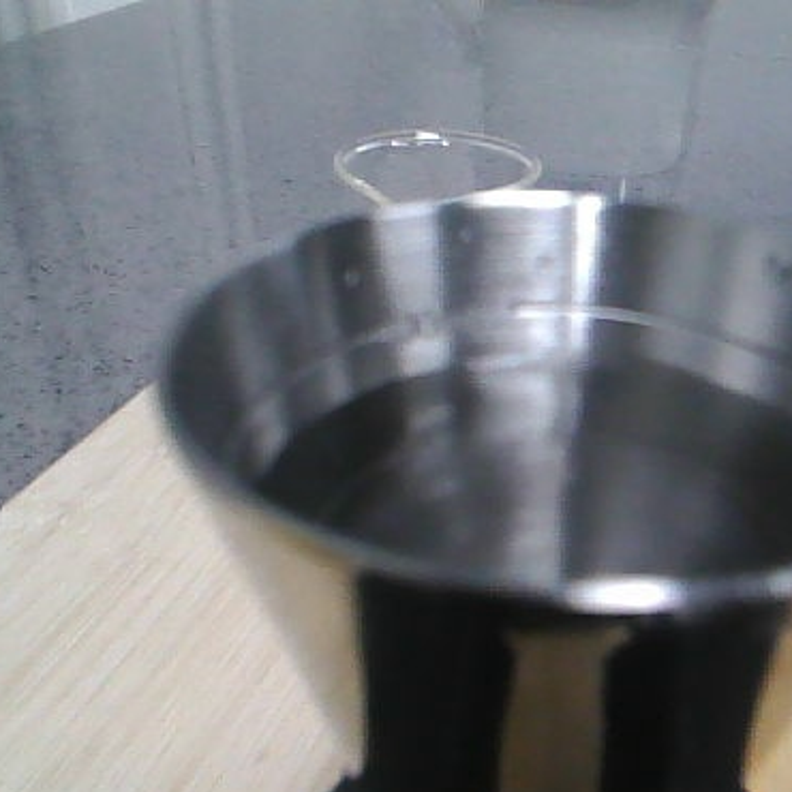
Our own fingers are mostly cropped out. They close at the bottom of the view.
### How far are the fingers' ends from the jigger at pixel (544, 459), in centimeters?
3.8 cm

